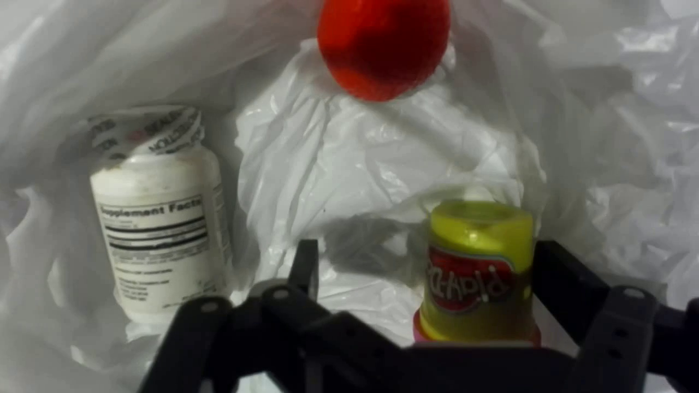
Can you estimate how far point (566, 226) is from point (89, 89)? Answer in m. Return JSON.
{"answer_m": 0.161}

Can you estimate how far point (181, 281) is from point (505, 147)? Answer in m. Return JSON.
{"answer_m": 0.135}

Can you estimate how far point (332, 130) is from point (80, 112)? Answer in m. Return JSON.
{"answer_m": 0.088}

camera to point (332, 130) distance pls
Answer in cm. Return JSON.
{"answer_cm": 16.7}

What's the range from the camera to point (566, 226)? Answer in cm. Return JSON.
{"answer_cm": 14.5}

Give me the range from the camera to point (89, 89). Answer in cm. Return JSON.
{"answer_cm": 11.6}

